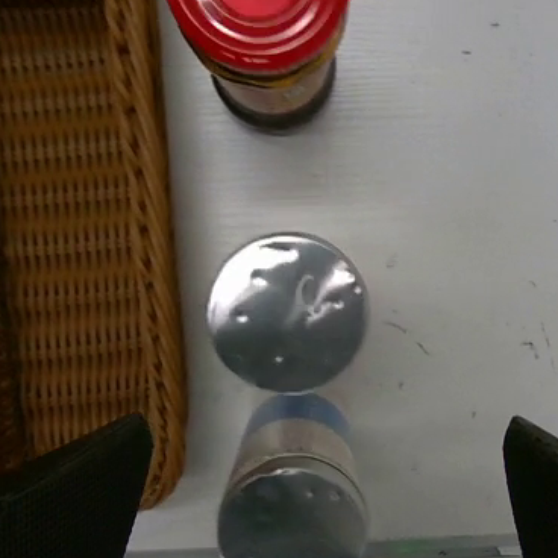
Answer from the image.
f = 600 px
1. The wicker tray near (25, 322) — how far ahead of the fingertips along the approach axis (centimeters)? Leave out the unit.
14.7
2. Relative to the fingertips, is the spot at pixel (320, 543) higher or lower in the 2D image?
Lower.
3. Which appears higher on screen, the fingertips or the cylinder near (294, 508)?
The fingertips.
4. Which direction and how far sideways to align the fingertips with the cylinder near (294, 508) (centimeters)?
1.4 to the left
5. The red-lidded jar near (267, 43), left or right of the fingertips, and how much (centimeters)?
2.3 to the left
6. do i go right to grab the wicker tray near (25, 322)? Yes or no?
No.
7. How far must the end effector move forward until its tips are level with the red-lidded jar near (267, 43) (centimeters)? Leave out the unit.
13.2
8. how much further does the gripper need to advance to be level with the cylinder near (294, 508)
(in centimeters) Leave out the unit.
1.5
